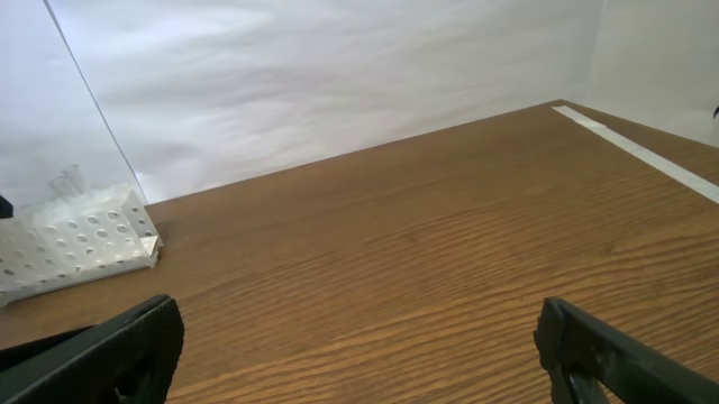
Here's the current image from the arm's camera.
pixel x=484, y=288 distance to camera: 0.337 m.
pixel x=396, y=227 depth: 0.442 m.
farther of pixel x=361, y=368 and pixel x=446, y=229: Pixel x=446, y=229.
pixel x=302, y=208 distance from lens: 0.517 m.
pixel x=652, y=82 depth estimate: 0.661 m.
depth reading for pixel x=683, y=25: 0.602 m.
